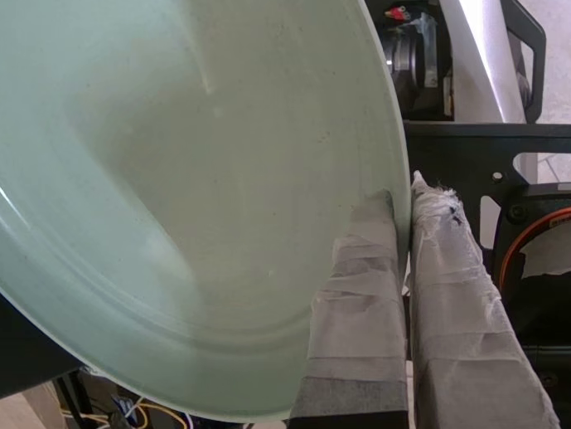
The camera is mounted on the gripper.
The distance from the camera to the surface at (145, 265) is 228 mm.
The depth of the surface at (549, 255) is 226 mm.
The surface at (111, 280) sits 229 mm from the camera.
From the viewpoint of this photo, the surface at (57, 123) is 215 mm away.
